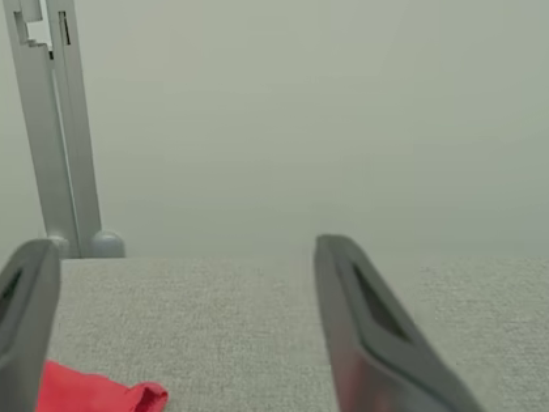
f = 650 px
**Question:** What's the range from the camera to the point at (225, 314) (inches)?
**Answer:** About 15.0 in.

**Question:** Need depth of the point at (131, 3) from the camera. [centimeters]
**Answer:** I'd estimate 65.5 cm.

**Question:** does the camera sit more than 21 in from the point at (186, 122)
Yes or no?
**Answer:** Yes

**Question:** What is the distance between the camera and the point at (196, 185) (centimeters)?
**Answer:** 74.0 cm, roughly.

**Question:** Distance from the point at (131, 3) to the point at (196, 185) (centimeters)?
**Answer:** About 21.3 cm.

